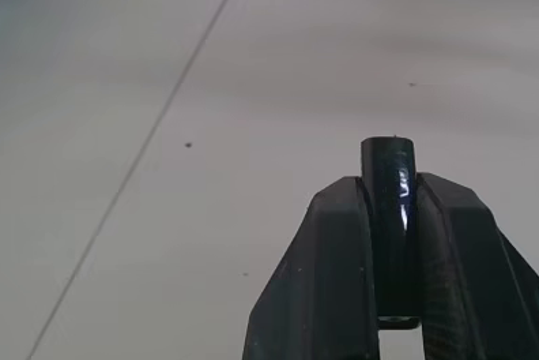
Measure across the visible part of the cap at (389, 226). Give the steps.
Physical span ≈ 3.2 cm
Edge pixels: (387, 136), (393, 328)
Span in the image = sqrt((393 - 387)^2 + (328 - 136)^2) = 192 px
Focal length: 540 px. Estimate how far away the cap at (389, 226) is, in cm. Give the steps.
Depth = focal length * physical span / span in the image = 540 * 3.2 / 192 = 9.0 cm
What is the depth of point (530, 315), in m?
0.063
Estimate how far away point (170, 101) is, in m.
0.273
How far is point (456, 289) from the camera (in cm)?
6.6
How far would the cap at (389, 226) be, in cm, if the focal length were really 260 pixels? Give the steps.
Depth = focal length * physical span / span in the image = 260 * 3.2 / 192 = 4.3 cm
